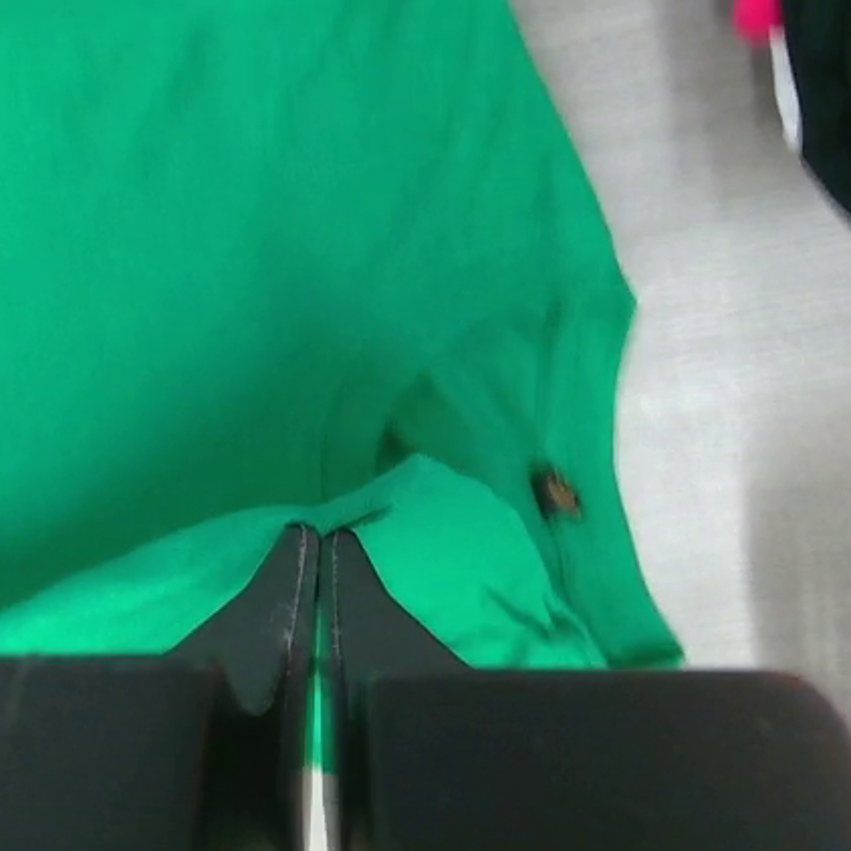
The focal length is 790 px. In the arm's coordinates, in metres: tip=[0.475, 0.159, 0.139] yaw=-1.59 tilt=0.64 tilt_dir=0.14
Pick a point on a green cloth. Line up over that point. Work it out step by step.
Green cloth: at (81, 265)
Going straight down, the gripper lands at: (368, 417)
Gap right in the image: about -0.096 m
Gap up in the image: about 0.048 m
Image right, in the arm's axes = (cos(yaw), sin(yaw)) = (cos(-1.59), sin(-1.59)) = (-0.019, -1.000)
Image up, in the arm's axes = (-sin(yaw), cos(yaw)) = (1.000, -0.019)
Move = gap right * image right + gap up * image up = -0.096 * (-0.019, -1.000) + 0.048 * (1.000, -0.019) = (0.050, 0.095) m
Goal = tip + move = (0.475, 0.159) + (0.050, 0.095) = (0.525, 0.254) m
Distance to move = sqrt(0.050^2 + 0.095^2) = 0.107 m
Lined up before moving (within 0.02 m)? 0.107 >= 0.02, so no
